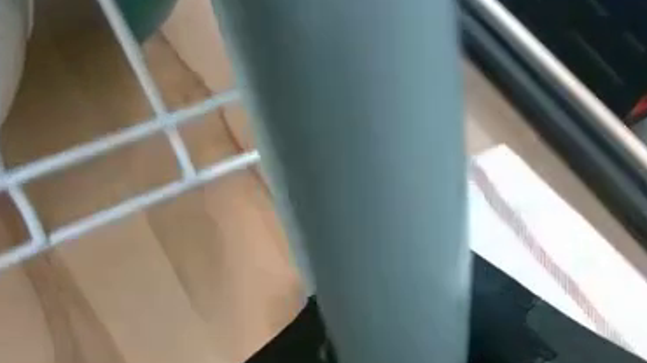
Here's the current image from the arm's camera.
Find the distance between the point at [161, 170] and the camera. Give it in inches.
11.1 in
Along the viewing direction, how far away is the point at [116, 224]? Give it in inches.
10.6 in
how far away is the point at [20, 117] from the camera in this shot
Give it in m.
0.296 m
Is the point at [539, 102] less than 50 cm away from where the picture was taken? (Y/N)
Y
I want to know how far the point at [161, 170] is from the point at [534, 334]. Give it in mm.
240 mm
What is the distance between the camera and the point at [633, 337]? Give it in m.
0.217 m
